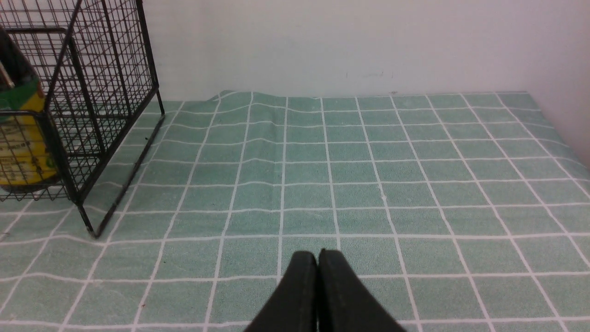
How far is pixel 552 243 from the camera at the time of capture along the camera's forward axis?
0.35 meters

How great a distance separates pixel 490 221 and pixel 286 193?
184 millimetres

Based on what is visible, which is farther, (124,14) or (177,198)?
(124,14)

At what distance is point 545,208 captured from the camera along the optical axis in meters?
0.39

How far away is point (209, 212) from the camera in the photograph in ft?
1.23

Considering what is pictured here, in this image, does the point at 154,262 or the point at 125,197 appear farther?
the point at 125,197

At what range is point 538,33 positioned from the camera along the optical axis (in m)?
0.55

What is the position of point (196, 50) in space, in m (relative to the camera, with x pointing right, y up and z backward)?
(-0.130, 0.157, -0.550)

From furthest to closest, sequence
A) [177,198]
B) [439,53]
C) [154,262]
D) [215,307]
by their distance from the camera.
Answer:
[439,53] → [177,198] → [154,262] → [215,307]

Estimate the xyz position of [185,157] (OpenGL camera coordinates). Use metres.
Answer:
(-0.119, 0.013, -0.452)

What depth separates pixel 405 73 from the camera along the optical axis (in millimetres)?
579

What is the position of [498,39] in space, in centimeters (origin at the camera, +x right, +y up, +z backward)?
(26.9, 17.2, -55.5)

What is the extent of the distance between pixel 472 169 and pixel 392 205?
11.6 centimetres

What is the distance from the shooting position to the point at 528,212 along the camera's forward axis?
1.256ft

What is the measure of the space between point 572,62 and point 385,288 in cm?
47.6

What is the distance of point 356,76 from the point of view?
0.58 m

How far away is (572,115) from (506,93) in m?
0.11

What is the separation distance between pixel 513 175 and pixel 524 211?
0.06 m

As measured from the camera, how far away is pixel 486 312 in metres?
0.08

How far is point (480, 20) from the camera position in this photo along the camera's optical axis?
0.54 meters

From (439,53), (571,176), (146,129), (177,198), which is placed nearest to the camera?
(177,198)

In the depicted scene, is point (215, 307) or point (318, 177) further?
point (318, 177)

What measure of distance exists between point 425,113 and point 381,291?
0.31 m
